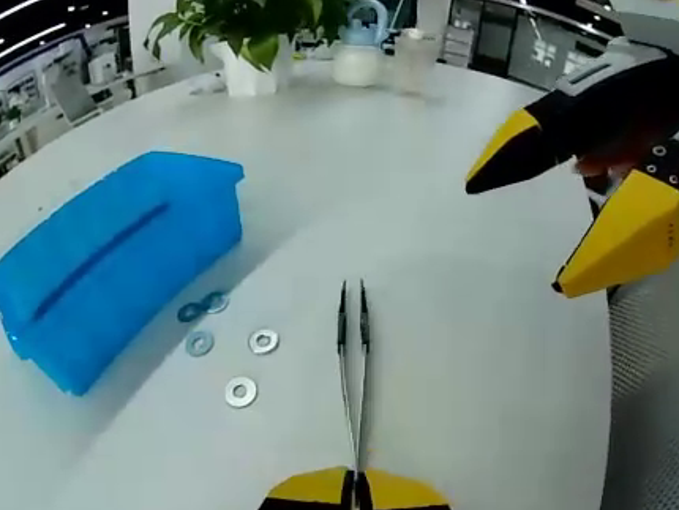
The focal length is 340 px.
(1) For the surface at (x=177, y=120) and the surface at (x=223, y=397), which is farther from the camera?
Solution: The surface at (x=177, y=120)
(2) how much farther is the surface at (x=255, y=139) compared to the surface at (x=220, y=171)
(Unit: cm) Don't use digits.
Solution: Eighteen centimetres
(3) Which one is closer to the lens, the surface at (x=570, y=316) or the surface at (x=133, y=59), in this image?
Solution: The surface at (x=570, y=316)
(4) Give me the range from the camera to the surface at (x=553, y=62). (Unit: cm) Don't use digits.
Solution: Four hundred fifty-six centimetres
